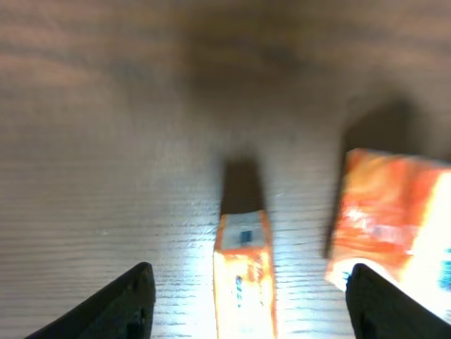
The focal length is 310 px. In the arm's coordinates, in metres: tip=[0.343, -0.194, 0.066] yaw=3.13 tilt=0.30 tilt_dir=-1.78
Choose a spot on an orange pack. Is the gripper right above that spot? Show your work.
Orange pack: at (244, 281)
Going straight down, the gripper lands at: (241, 240)
Error right in the picture ≈ 0.001 m
Error up in the picture ≈ -0.015 m
Picture right, in the arm's axes = (cos(yaw), sin(yaw)) = (cos(3.13), sin(3.13)) = (-1.000, 0.012)
Picture up, in the arm's axes = (-sin(yaw), cos(yaw)) = (-0.012, -1.000)
Move = error right × picture right + error up × picture up = 0.001 × (-1.000, 0.012) + (-0.015) × (-0.012, -1.000) = (-0.001, 0.015) m
Goal = tip + move = (0.343, -0.194) + (-0.001, 0.015) = (0.342, -0.179) m
Length of the move = √((-0.001)² + 0.015²) = 0.015 m
Lined up (within 0.02 m)? 0.015 < 0.02, so yes
